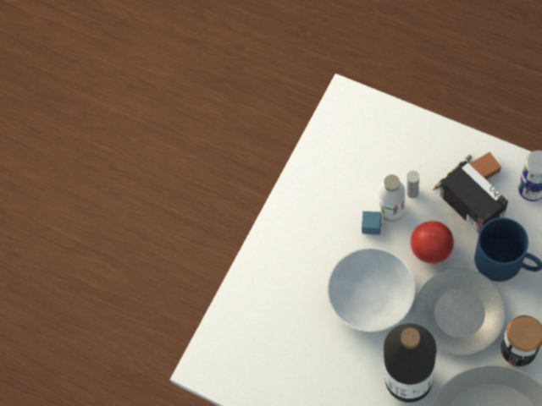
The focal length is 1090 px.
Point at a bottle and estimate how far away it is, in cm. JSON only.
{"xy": [392, 199], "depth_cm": 204.3}
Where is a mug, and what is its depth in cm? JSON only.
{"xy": [503, 249], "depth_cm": 209.5}
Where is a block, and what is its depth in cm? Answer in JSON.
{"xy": [486, 166], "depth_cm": 213.8}
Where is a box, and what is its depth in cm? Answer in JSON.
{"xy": [472, 196], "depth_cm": 205.9}
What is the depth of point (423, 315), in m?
2.054
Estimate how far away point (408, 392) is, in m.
1.923
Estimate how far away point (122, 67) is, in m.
3.256
